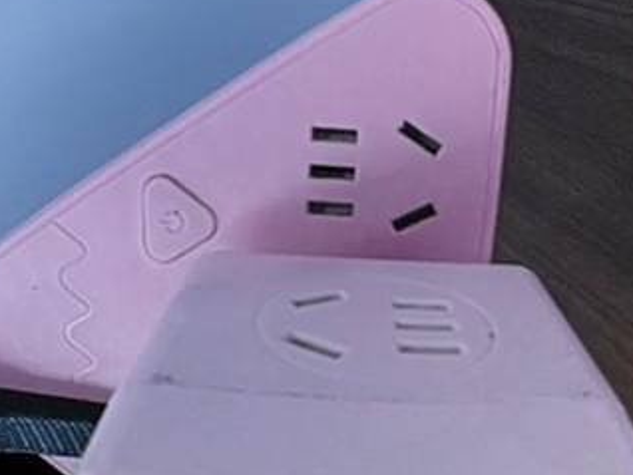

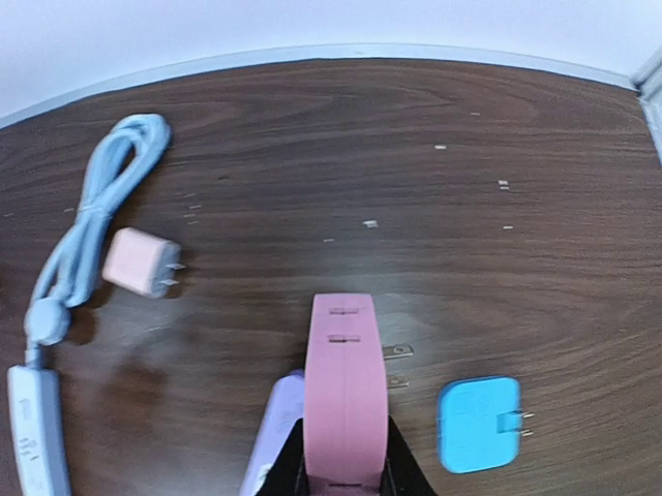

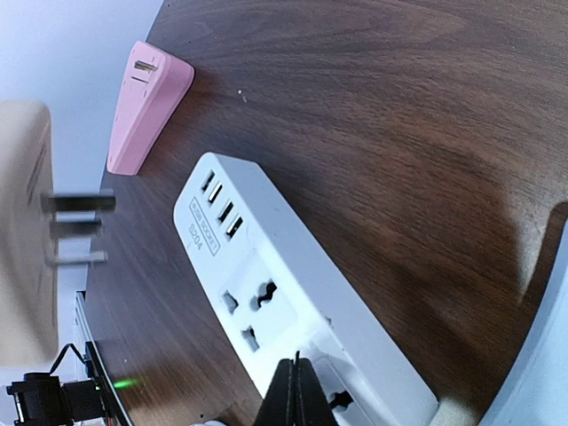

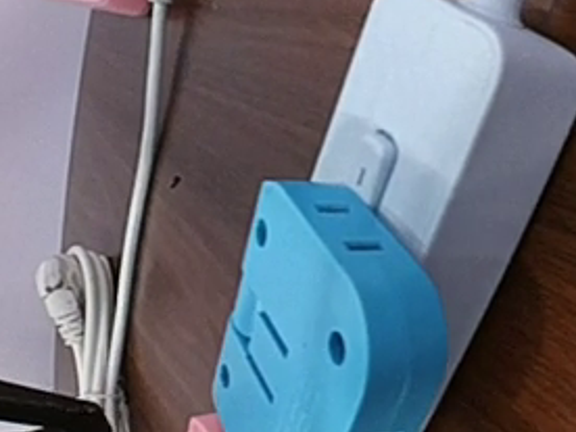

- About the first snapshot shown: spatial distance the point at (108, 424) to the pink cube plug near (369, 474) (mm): 26
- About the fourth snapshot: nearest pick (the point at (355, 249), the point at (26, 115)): point at (355, 249)
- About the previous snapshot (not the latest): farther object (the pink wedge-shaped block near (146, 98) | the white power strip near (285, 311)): pink wedge-shaped block
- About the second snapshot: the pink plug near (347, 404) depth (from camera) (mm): 64
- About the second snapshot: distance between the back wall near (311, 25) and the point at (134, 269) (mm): 261
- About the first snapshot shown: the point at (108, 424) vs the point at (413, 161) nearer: point at (108, 424)
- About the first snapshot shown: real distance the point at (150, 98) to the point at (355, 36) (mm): 377
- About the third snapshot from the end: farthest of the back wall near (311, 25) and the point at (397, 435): back wall near (311, 25)
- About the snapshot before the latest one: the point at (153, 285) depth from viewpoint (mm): 238
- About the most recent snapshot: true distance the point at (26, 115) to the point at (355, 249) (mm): 536
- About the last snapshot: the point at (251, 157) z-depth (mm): 258
